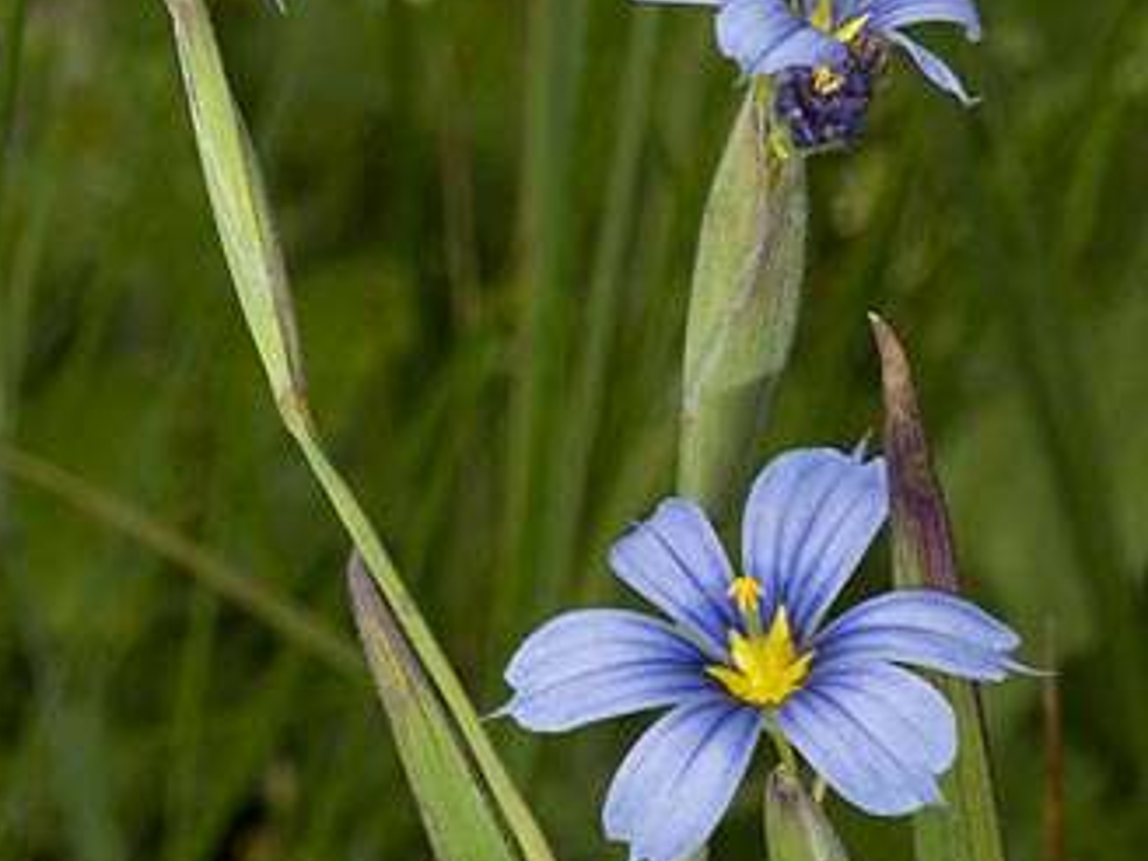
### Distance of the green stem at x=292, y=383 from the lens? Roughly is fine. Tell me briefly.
About 26 cm from the camera.

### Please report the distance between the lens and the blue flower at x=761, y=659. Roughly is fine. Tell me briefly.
The depth is 26 cm.

